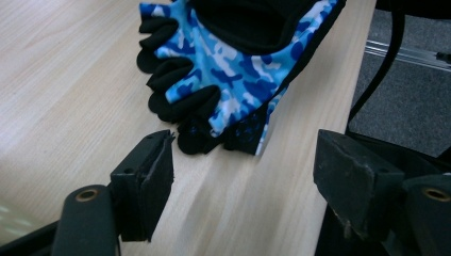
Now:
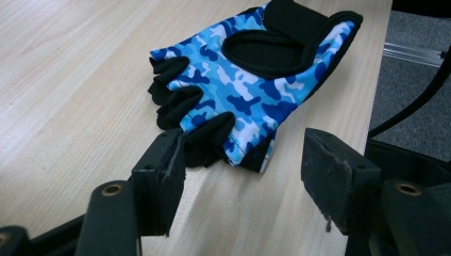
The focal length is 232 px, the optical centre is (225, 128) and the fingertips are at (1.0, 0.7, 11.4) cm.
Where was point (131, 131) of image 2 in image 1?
[127, 119]
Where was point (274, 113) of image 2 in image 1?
[255, 91]
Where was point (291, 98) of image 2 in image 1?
[270, 78]
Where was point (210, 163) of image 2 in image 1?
[210, 149]
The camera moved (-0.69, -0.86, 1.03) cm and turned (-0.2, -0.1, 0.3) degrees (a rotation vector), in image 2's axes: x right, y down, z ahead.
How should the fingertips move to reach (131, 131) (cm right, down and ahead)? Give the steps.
In image 1: (127, 119)
Lens distortion: small, but there's too little parallax to triangulate reliably
Depth ≈ 14.7 cm
Right of the camera = (x − centre x) × depth ÷ focal length = (131 − 225) × 14.7 ÷ 232 = -6.0 cm
Down from the camera = (y − centre y) × depth ÷ focal length = (131 − 128) × 14.7 ÷ 232 = 0.2 cm
Offset = (right, down, depth) − fingertips = (-6.0, 0.2, 14.7) − (1.0, 0.7, 11.4) = (-7.0, -0.5, 3.3) cm
Would closing now pinch that exact spot? no
